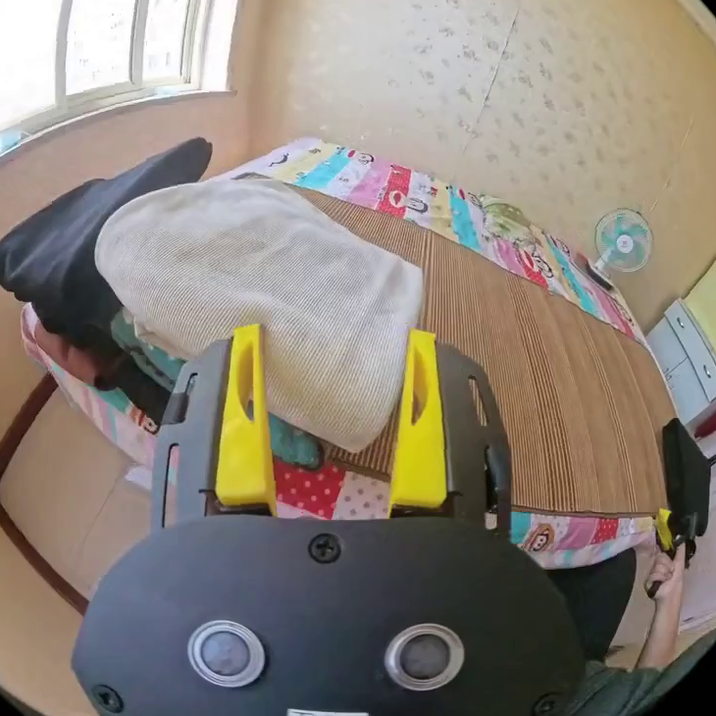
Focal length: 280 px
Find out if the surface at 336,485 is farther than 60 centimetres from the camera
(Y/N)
N

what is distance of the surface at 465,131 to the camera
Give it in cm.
121.9 centimetres

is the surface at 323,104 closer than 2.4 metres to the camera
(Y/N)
Y

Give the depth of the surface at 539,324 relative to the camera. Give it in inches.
31.8 inches

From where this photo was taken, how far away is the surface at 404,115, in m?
1.228 metres

